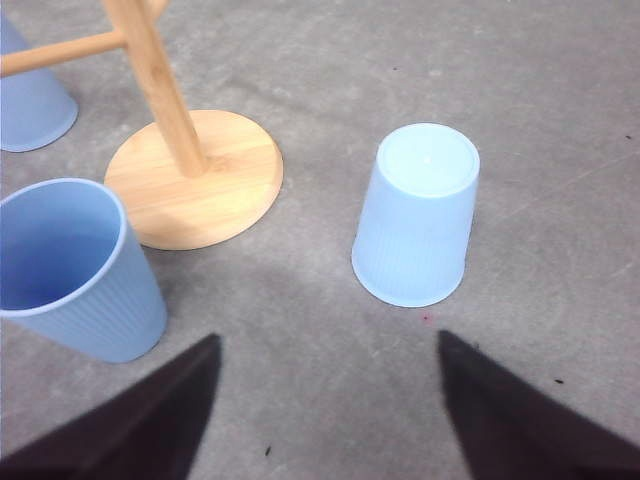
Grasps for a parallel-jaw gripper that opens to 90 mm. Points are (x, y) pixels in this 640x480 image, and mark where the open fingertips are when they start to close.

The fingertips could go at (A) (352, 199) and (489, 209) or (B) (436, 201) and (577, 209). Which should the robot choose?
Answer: A

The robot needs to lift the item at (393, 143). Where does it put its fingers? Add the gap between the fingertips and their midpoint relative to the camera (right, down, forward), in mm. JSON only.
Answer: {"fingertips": [[352, 191], [491, 217]], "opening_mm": 84, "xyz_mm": [55, -21, 274]}

